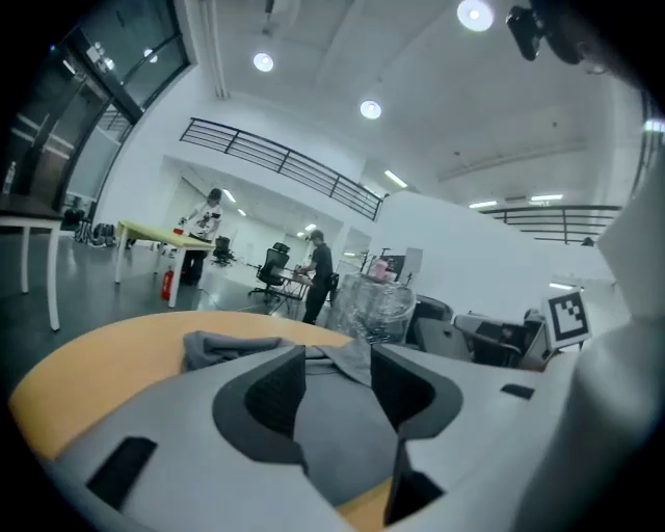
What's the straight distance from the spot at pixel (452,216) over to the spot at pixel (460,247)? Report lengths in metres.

approx. 0.65 metres

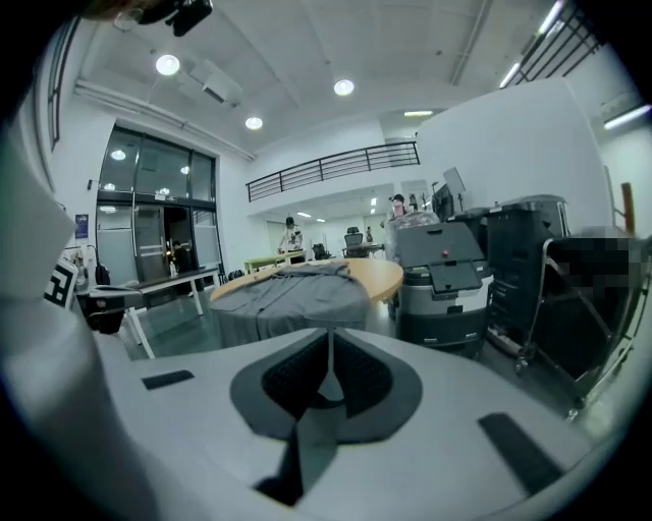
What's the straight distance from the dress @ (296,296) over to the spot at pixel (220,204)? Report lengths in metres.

approx. 5.40 metres

